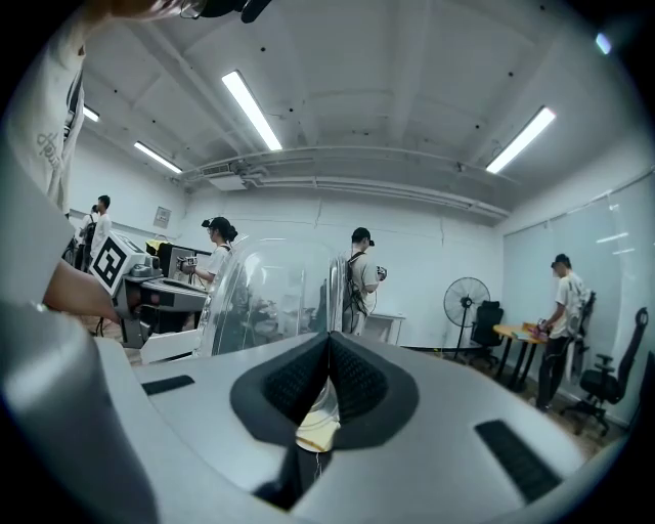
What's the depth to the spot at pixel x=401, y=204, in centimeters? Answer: ~271.9 cm
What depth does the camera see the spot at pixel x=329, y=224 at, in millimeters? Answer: ~2909 mm
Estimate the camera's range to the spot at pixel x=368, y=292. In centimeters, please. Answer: ~139.3 cm
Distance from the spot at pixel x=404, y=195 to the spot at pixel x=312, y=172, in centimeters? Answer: ~183.4 cm
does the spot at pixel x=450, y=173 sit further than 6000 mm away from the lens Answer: no
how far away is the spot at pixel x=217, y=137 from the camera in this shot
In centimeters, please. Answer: ~216.6 cm
